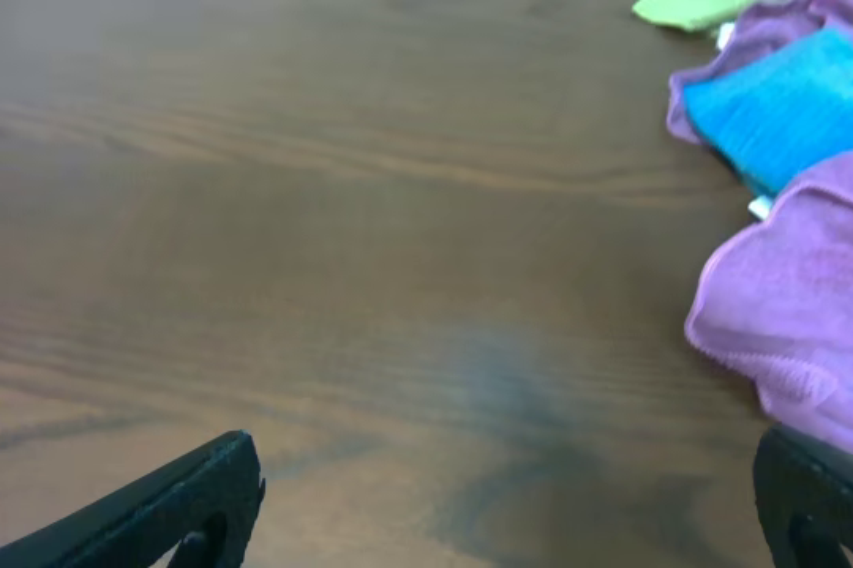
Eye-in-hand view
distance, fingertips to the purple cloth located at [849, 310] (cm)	25.6
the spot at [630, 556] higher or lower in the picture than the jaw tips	lower
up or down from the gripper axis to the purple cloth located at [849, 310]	down
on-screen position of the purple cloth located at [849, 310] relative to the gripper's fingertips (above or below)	above
